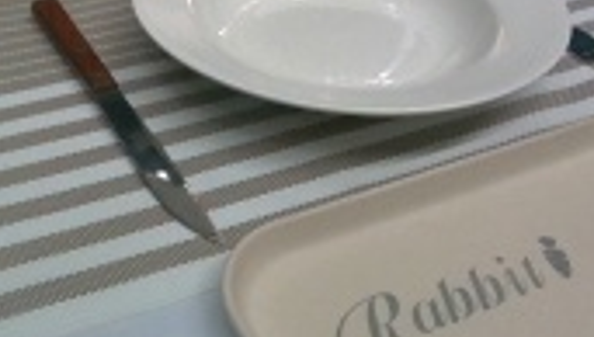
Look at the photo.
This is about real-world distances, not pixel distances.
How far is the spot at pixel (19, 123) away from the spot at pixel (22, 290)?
101 millimetres

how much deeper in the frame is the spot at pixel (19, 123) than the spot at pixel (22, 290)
72 millimetres

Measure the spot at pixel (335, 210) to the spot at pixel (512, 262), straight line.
66 millimetres

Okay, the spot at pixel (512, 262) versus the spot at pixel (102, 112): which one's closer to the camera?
The spot at pixel (512, 262)

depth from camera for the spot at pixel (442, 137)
354 millimetres

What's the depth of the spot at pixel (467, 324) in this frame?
269 millimetres

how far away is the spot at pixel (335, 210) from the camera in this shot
291 millimetres

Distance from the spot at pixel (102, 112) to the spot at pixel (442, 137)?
156 millimetres

